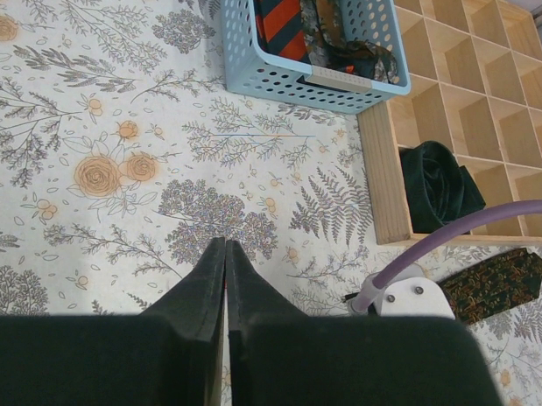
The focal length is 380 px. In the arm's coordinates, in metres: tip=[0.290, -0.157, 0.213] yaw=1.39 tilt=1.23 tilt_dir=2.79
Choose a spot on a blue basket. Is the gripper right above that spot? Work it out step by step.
Blue basket: pixel (271, 77)
Going straight down, the gripper lands at: (129, 287)
Offset right in the image ≈ 0.117 m
Offset up in the image ≈ 0.213 m
Image right, in the arm's axes = (cos(yaw), sin(yaw)) = (cos(1.39), sin(1.39)) = (0.180, 0.984)
Image up, in the arm's axes = (-sin(yaw), cos(yaw)) = (-0.984, 0.180)
Move = offset right · image right + offset up · image up = 0.117 · (0.180, 0.984) + 0.213 · (-0.984, 0.180) = (-0.189, 0.153) m
Goal = tip + move = (0.290, -0.157) + (-0.189, 0.153) = (0.101, -0.004) m
Length of the move = √((-0.189)² + 0.153²) = 0.243 m
Lined up (within 0.02 m)? 0.243 ≥ 0.02, so no
